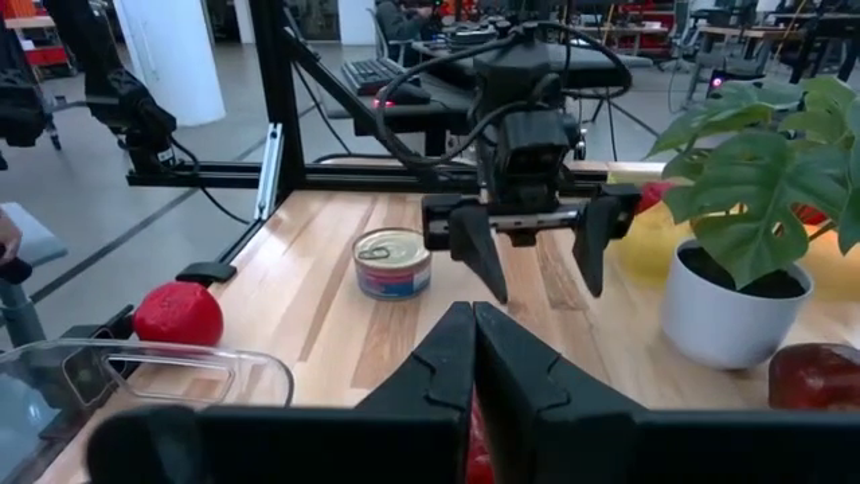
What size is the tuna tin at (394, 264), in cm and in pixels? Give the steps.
Real span ≈ 7.5 cm
Endpoints: (355, 264), (429, 264)
Span in the image = 429 − 355 = 74 px
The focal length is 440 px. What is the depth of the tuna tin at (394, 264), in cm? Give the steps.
Depth = focal length × real span / span in the image = 440 × 7.5 / 74 = 44.6 cm
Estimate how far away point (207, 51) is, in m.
3.580
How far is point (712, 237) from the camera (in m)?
0.267
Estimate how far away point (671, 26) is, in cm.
514.0
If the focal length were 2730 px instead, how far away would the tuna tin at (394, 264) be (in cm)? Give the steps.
Depth = focal length × real span / span in the image = 2730 × 7.5 / 74 = 276.7 cm
